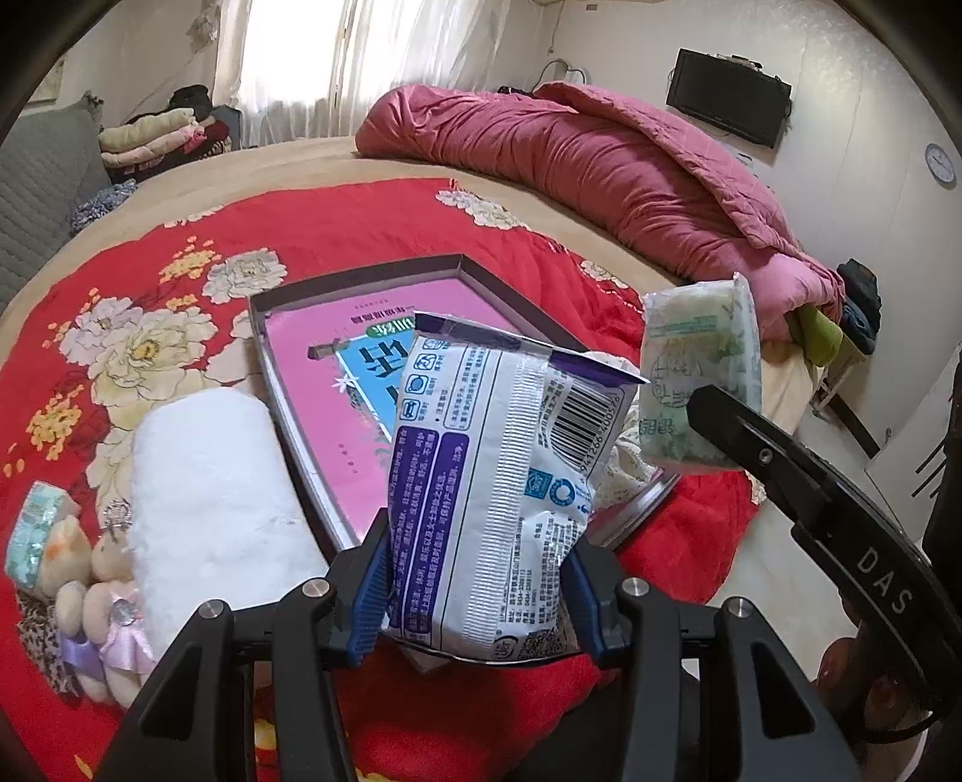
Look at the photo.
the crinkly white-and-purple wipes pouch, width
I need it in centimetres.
about 5.6cm
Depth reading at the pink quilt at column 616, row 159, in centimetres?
about 55.1cm
